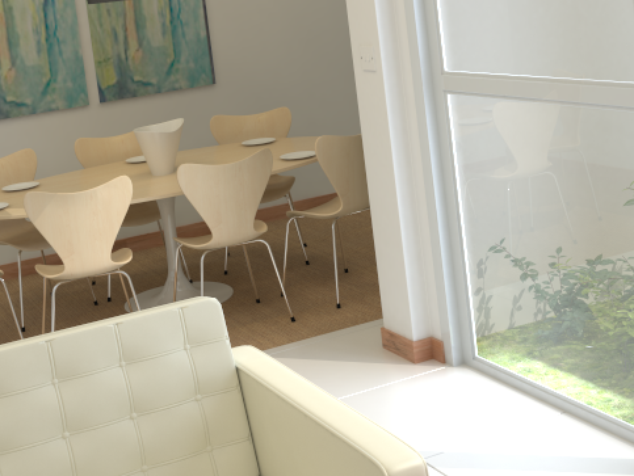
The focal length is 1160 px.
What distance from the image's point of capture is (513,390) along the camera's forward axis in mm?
4815

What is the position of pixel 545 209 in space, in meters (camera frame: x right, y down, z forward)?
(0.85, -0.11, 4.39)

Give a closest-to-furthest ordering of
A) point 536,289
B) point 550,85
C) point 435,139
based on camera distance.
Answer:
point 550,85 < point 536,289 < point 435,139

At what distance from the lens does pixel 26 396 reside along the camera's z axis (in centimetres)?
299

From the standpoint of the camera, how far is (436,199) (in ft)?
16.3

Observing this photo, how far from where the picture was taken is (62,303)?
6.81 m

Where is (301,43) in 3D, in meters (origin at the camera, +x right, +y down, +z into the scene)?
(-0.11, -1.37, 8.16)

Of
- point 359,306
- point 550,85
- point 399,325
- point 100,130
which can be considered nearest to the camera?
point 550,85

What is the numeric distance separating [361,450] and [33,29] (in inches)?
210

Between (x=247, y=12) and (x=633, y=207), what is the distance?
4507mm

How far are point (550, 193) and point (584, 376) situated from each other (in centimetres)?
68

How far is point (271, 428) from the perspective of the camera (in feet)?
10.1

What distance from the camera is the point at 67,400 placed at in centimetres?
303

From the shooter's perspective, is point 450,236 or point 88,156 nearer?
point 450,236

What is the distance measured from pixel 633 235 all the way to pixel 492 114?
0.82 meters

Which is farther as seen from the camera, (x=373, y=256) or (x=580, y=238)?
(x=373, y=256)

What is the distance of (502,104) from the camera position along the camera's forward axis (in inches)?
176

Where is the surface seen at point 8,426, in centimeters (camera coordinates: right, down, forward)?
(-77, 47, 296)

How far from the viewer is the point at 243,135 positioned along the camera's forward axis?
286 inches

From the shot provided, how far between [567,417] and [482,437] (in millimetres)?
344

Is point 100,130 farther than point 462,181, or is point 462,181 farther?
point 100,130

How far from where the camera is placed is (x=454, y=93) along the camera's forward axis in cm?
475

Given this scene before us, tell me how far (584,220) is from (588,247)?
0.31 feet
